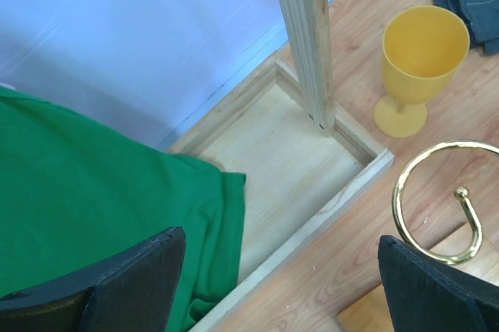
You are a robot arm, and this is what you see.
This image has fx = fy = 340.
To grasp the wooden post at [304, 4], the jaws have to slide right.
To be level with the green garment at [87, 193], the gripper must still advance 12.9 cm.
The side-to-side move that centers the gripper on the green garment is 19.4 cm left.
